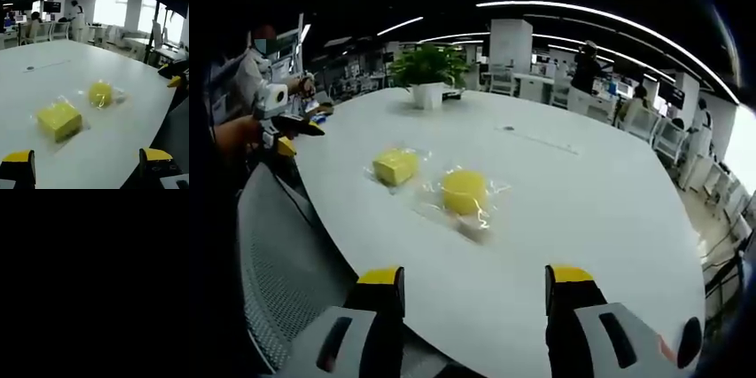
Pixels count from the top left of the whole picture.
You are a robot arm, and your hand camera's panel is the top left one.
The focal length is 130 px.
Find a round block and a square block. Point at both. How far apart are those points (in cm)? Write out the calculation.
Round block: pixel (101, 93), depth ≈ 39.4 cm
Square block: pixel (59, 121), depth ≈ 27.2 cm
Offset in the image plane ≈ 11.7 cm
Depth offset = 39.4 - 27.2 = 12.2 cm
Total distance = √(offset in the image plane² + depth offset²) = √(11.7² + 12.2²) = 16.9 cm
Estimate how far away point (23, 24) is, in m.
2.735
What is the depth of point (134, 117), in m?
0.368
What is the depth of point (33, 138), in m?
0.266
